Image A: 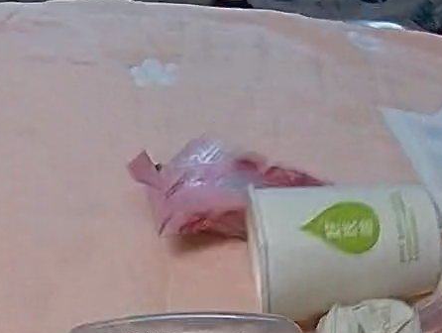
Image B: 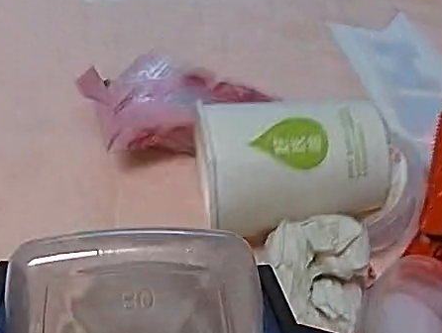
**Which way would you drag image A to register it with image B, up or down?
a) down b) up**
b)

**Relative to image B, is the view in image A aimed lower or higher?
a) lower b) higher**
b)

